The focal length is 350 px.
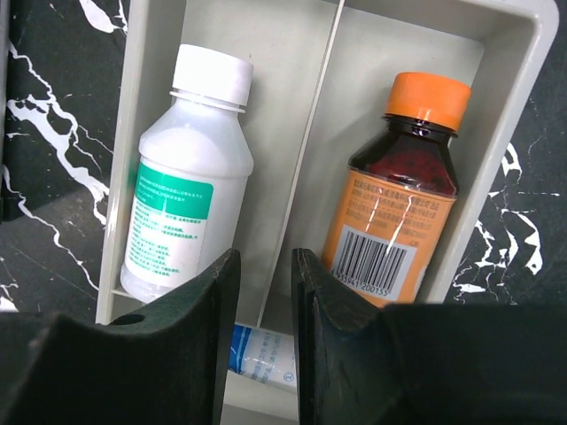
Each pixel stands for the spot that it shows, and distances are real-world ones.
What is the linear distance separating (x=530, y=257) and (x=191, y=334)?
17.5 centimetres

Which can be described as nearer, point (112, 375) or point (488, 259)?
point (112, 375)

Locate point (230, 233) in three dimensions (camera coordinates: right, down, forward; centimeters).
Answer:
(-2.2, 0.7, 14.5)

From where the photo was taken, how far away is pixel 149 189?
0.416ft

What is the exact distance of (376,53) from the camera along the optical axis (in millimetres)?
151

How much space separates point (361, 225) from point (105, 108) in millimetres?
130

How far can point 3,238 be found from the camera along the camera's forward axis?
0.610 feet

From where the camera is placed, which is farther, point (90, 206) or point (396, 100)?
point (90, 206)

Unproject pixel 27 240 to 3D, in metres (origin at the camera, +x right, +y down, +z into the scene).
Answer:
(-0.138, 0.013, 0.185)

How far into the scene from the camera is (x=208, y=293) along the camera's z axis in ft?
0.306

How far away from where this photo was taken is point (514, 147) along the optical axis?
158mm

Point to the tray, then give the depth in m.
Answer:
(519,105), 0.121 m

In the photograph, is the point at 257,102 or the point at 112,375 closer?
the point at 112,375

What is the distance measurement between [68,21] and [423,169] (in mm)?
166

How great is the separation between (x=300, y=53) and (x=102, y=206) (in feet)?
0.405

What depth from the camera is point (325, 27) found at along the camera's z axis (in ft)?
0.490

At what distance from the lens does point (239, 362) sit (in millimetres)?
159

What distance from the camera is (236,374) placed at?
20.0 centimetres
